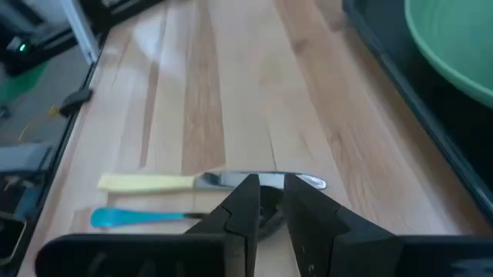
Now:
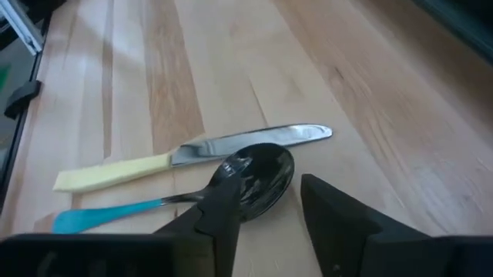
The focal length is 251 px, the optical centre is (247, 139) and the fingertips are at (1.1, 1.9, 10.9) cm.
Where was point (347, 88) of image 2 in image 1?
[344, 151]
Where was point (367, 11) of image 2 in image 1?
[371, 90]
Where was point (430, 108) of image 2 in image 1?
[403, 182]
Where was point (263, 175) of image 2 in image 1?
[265, 212]
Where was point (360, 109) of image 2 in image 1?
[351, 172]
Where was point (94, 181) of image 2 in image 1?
[131, 187]
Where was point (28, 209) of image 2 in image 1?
[69, 199]
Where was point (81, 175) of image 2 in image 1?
[121, 179]
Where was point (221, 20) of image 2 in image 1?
[253, 68]
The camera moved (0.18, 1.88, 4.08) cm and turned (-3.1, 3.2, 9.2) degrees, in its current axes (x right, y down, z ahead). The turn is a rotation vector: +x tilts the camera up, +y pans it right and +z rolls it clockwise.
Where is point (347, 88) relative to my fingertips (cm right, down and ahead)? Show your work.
Match in image 1: (344, 151)
Lens distortion: small
Corrected for the turn = (344, 151) rotated by (3.1, -3.2, -9.2) degrees = (328, 123)
Disparity in y = 123 - 88 = 35 px
Pixels from centre = 123 - 139 = -16 px
Depth = (focal length · move down - pixels from centre · move ahead) / disparity = (251 · 1.88 - (-16) · 4.08) / 35 = (471.88 - (-65.28)) / 35 = 537.16 / 35 = 15.3 cm
Right of the camera = (x - centre x) · depth / focal length = (347 - 247) · 15.3 / 251 = 6.1 cm
Down from the camera = (y - centre y) · depth / focal length = (88 - 139) · 15.3 / 251 = -3.1 cm
From the fingertips = (right, down, depth) - fingertips = (6.1, -3.1, 15.3) - (1.1, 1.9, 10.9) = (5.0, -5.0, 4.4) cm
Between the fingers? no
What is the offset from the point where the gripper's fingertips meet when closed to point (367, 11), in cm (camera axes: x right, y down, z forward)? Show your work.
Match in image 1: (371, 90)
Lens distortion: small
Corrected for the turn = (371, 90) rotated by (3.1, -3.2, -9.2) degrees = (345, 59)
Disparity in y = 59 - 11 = 48 px
Pixels from centre = 59 - 139 = -80 px
Depth = (focal length · move down - pixels from centre · move ahead) / disparity = (251 · 1.88 - (-80) · 4.08) / 48 = (471.88 - (-326.4)) / 48 = 798.28 / 48 = 16.6 cm
Right of the camera = (x - centre x) · depth / focal length = (367 - 247) · 16.6 / 251 = 7.9 cm
Down from the camera = (y - centre y) · depth / focal length = (11 - 139) · 16.6 / 251 = -8.5 cm
From the fingertips = (right, down, depth) - fingertips = (7.9, -8.5, 16.6) - (1.1, 1.9, 10.9) = (6.8, -10.4, 5.7) cm
Between the fingers? no
